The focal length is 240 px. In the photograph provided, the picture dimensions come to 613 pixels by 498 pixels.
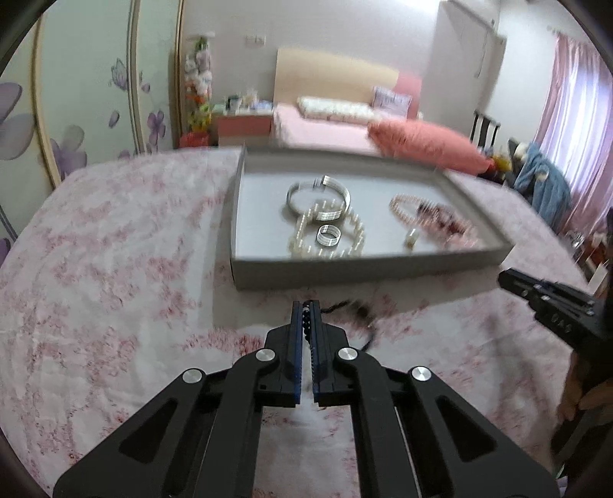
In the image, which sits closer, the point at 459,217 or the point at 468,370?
the point at 468,370

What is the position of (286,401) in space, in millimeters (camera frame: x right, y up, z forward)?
(-6, -50, 66)

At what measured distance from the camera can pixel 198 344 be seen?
0.136m

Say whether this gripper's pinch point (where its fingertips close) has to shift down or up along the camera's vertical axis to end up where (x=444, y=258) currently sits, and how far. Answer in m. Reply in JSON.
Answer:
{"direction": "up", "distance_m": 0.027}

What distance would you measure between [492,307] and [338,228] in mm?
191

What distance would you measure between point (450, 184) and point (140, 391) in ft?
1.520

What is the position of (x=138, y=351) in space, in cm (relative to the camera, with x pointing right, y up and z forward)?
(-11.5, -7.0, 12.1)

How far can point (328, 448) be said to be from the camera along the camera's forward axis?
100 mm

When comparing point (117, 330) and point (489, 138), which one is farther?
point (489, 138)

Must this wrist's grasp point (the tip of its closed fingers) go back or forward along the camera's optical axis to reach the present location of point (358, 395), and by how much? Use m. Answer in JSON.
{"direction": "back", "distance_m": 0.070}

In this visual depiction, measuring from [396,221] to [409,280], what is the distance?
90 millimetres

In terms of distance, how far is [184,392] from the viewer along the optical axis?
0.186ft

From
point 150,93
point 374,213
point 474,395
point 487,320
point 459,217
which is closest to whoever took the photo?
point 474,395

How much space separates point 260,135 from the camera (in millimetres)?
1777

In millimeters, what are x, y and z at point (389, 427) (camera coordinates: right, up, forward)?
(22, -46, 45)

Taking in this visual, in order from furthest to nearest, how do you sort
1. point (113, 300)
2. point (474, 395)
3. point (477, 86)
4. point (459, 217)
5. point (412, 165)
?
point (477, 86)
point (412, 165)
point (459, 217)
point (113, 300)
point (474, 395)

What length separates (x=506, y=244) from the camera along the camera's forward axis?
231 mm

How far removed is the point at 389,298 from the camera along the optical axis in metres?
0.185

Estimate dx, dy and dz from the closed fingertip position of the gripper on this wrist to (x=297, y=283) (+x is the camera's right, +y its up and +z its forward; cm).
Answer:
(-0.6, 0.9, 4.6)

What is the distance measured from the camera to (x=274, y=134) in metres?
1.611

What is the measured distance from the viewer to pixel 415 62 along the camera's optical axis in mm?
1688

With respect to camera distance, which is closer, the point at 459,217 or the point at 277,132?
the point at 459,217

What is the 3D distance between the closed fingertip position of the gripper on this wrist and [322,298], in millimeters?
49

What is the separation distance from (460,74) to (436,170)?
2.870 m

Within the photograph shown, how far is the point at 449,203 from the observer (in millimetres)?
328

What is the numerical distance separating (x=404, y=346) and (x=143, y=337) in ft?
0.624

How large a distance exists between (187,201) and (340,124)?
5.592 feet
